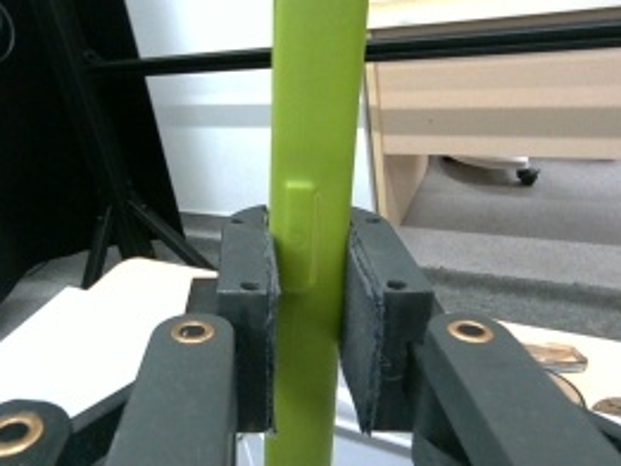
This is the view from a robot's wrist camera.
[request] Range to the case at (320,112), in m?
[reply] 0.084
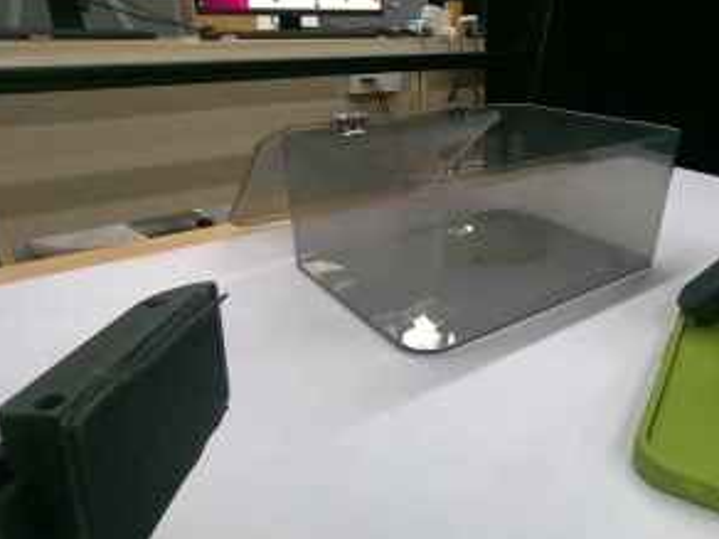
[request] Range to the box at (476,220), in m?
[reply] 0.266
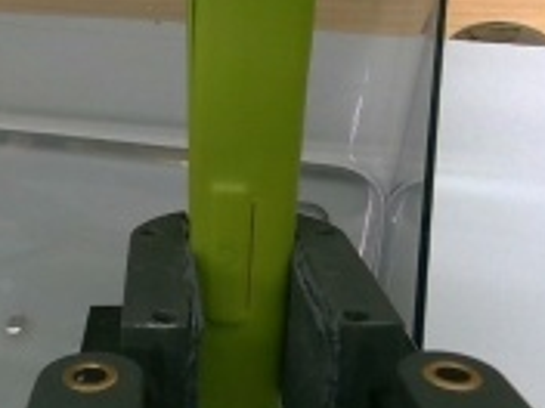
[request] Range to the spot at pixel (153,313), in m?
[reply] 0.077
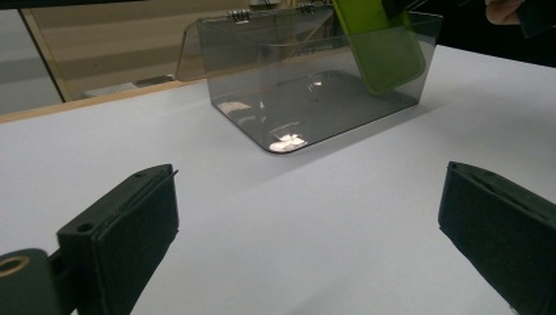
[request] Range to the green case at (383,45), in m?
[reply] 0.269
